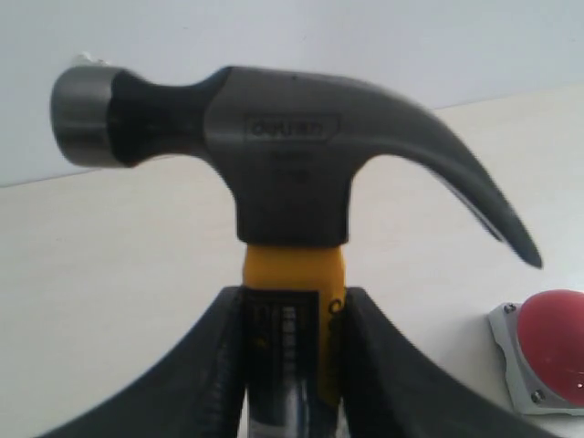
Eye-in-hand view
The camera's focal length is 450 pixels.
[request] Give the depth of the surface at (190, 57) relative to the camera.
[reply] Approximately 365 mm.
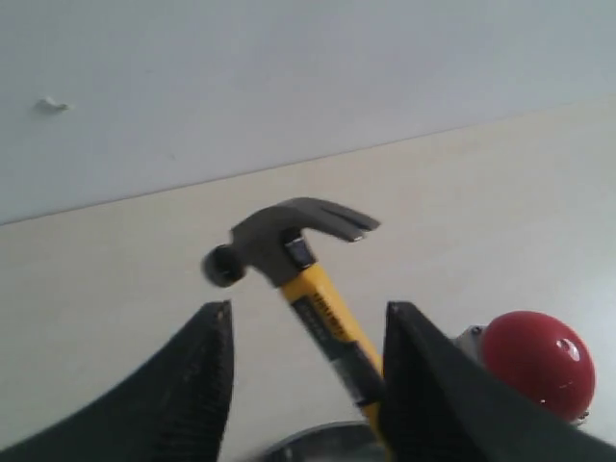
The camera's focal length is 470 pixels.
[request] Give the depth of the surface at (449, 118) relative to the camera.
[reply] Approximately 616 mm.
